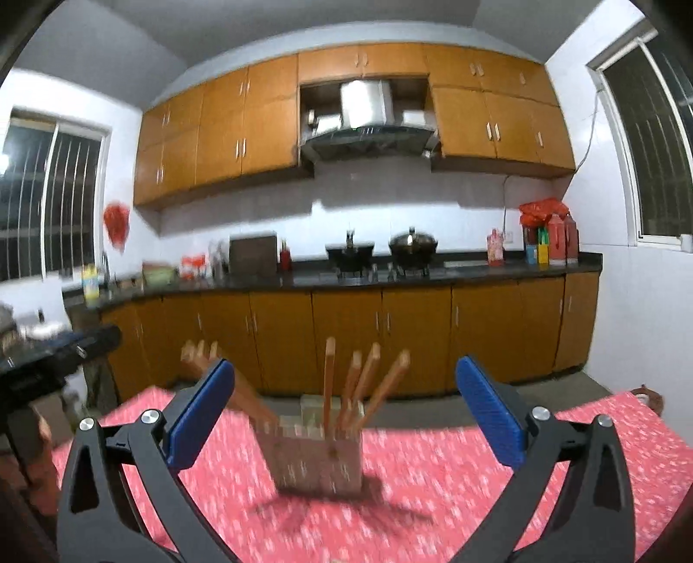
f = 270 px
### Could you check which is nearer to the camera, point x=293, y=385 or point x=512, y=300?
A. point x=293, y=385
B. point x=512, y=300
B

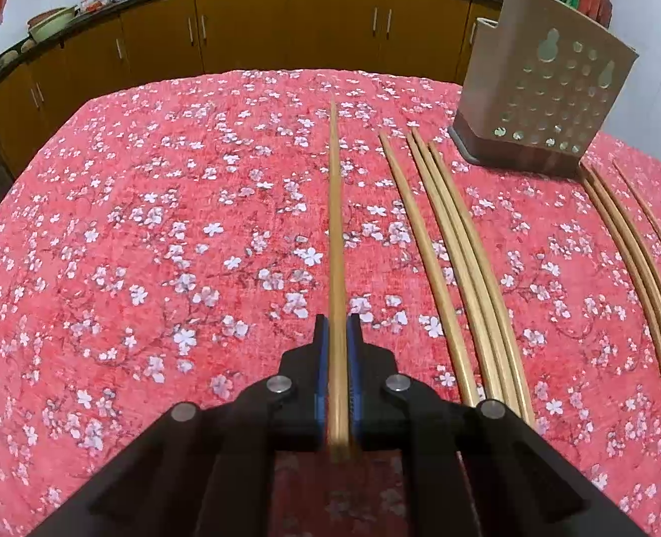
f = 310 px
### Could you check which is nearer to the camera, point x=92, y=195 or point x=423, y=23?
A. point x=423, y=23
B. point x=92, y=195
B

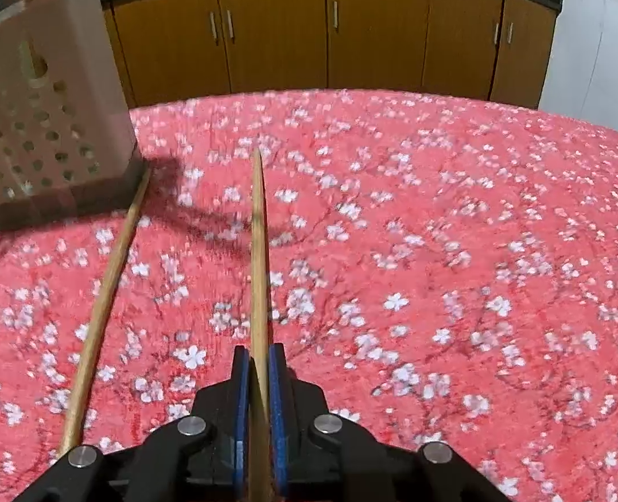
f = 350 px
### Could you check which is nearer to the camera, point x=486, y=431 or point x=268, y=129?
A. point x=486, y=431
B. point x=268, y=129
A

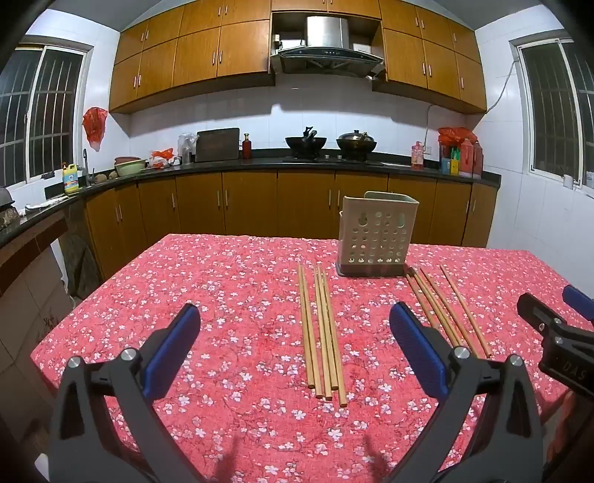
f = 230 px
### Could you check which is nearer to the camera, point x=427, y=352 or point x=459, y=213?
A. point x=427, y=352
B. point x=459, y=213
A

